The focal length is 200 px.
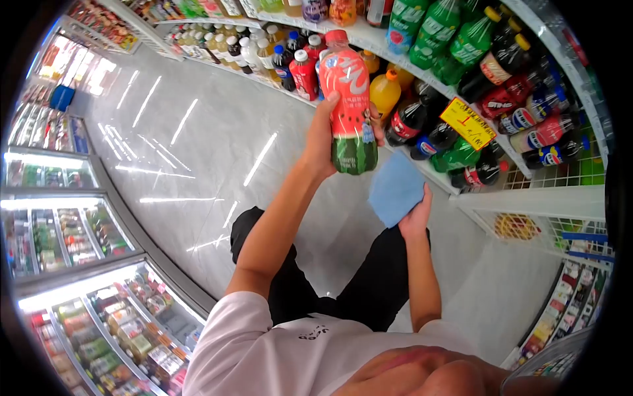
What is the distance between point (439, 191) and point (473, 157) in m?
0.335

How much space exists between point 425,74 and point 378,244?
47.2 centimetres

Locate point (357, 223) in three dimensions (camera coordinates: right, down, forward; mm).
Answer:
(205, 104, 888)

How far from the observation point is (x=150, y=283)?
0.773 metres

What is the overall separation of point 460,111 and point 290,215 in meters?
0.445

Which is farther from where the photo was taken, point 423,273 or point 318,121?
point 423,273

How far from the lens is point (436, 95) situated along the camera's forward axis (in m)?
0.494

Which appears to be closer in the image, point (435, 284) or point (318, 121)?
point (318, 121)

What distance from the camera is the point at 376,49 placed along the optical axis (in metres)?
0.350

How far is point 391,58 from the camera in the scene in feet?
1.130

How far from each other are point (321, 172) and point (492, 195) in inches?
29.99

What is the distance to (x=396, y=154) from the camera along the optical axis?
1.486ft

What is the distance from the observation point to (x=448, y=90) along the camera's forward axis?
324mm

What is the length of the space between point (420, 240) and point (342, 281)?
1.882 ft

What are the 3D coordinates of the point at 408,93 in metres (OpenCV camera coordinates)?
(0.296, -0.324, 0.506)

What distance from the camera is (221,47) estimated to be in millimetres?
621

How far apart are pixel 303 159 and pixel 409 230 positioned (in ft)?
1.012

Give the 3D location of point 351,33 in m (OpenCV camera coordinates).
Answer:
(0.093, -0.385, 0.345)

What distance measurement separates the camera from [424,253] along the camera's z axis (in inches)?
16.12

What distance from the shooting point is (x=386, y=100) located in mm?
521

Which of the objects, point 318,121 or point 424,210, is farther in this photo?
point 424,210
